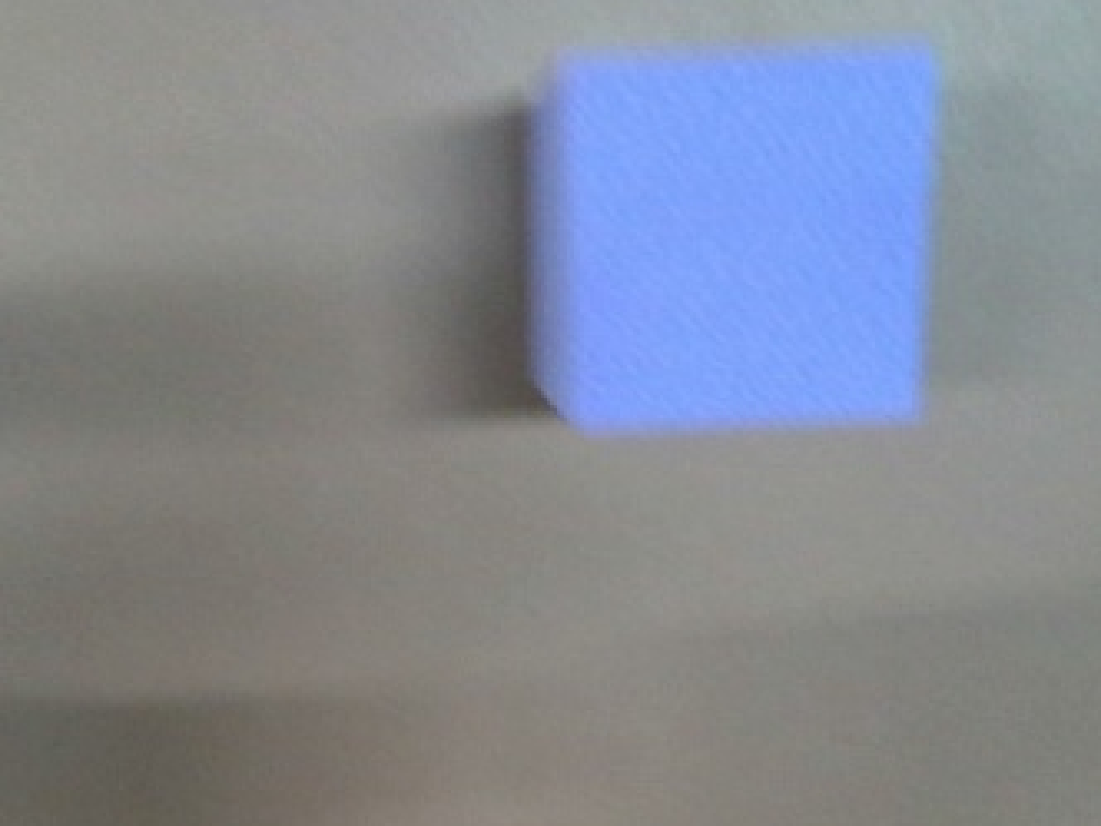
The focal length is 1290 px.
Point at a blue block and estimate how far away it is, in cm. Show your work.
Position in the image: (724, 197)
Edge pixels: (732, 54), (732, 426)
Span in the image = 426 - 54 = 372 px
Physical span ≈ 5.9 cm
Depth = focal length * physical span / span in the image = 1290 * 5.9 / 372 = 20.5 cm
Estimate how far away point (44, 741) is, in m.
0.296
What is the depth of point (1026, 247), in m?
0.264
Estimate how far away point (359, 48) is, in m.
0.255
